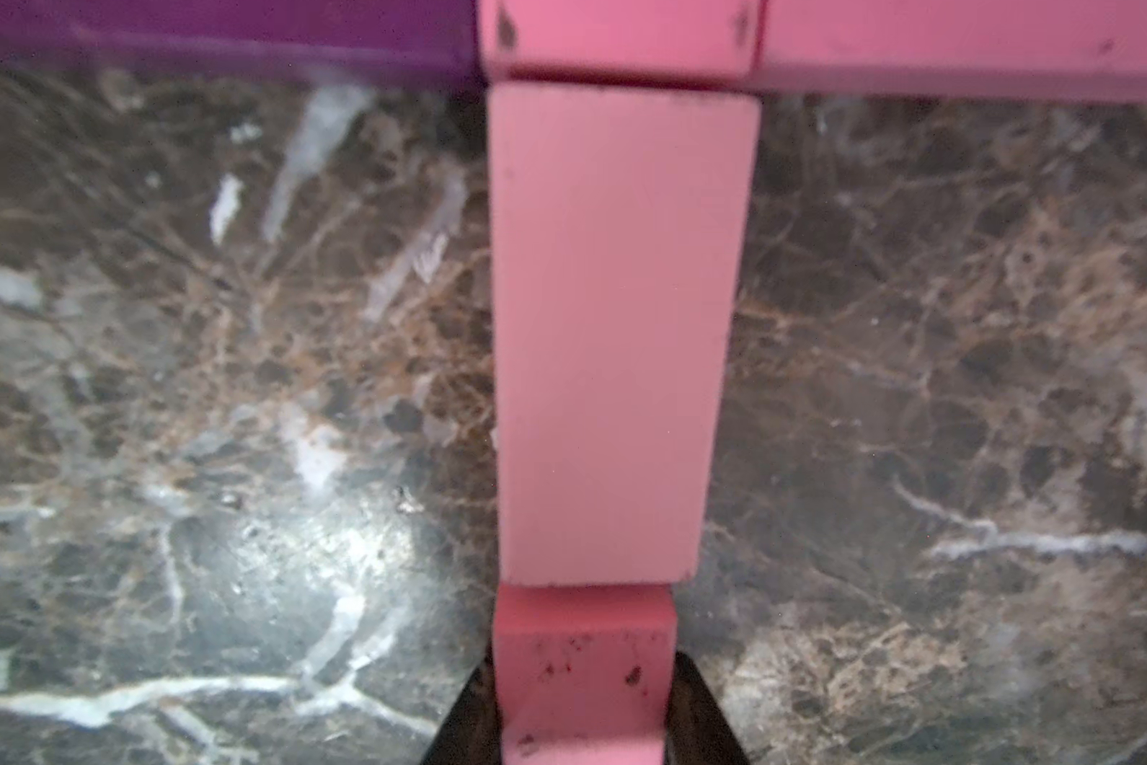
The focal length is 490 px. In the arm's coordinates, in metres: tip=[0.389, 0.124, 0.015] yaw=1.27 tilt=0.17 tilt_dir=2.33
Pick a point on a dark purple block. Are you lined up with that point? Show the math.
Dark purple block: pixel (308, 16)
Going straight down, the gripper lands at: (582, 676)
Gap right in the image ≈ -0.030 m
Gap up in the image ≈ 0.096 m
Image right, in the arm's axes = (cos(yaw), sin(yaw)) = (cos(1.27), sin(1.27)) = (0.296, 0.955)
Image up, in the arm's axes = (-sin(yaw), cos(yaw)) = (-0.955, 0.296)
Move = gap right × image right + gap up × image up = -0.030 × (0.296, 0.955) + 0.096 × (-0.955, 0.296) = (-0.101, 0.000) m
New position = tip + move = (0.389, 0.124) + (-0.101, 0.000) = (0.288, 0.124) m
Length of the move = √((-0.101)² + 0.000²) = 0.101 m
Lined up (within 0.02 m)? 0.101 ≥ 0.02, so no
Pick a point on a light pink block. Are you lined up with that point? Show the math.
Light pink block: pixel (626, 16)
Going straight down, the gripper lands at: (582, 676)
Gap right in the image ≈ 0.002 m
Gap up in the image ≈ 0.097 m
Image right, in the arm's axes = (cos(yaw), sin(yaw)) = (cos(1.27), sin(1.27)) = (0.296, 0.955)
Image up, in the arm's axes = (-sin(yaw), cos(yaw)) = (-0.955, 0.296)
Move = gap right × image right + gap up × image up = 0.002 × (0.296, 0.955) + 0.097 × (-0.955, 0.296) = (-0.092, 0.031) m
New position = tip + move = (0.389, 0.124) + (-0.092, 0.031) = (0.297, 0.155) m
Length of the move = √((-0.092)² + 0.031²) = 0.097 m
Lined up (within 0.02 m)? 0.097 ≥ 0.02, so no
